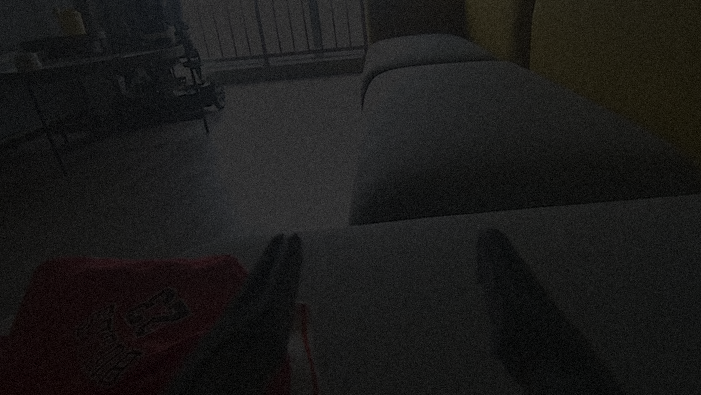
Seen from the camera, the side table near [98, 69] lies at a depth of 192cm.
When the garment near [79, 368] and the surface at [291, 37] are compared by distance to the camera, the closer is the garment near [79, 368].
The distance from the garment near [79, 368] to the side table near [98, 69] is 201cm.
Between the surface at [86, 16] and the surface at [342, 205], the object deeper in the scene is the surface at [86, 16].
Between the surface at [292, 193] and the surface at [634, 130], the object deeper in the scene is the surface at [292, 193].
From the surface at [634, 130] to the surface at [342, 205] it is 85cm.
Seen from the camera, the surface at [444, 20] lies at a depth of 233cm.
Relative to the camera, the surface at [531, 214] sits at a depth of 47cm.
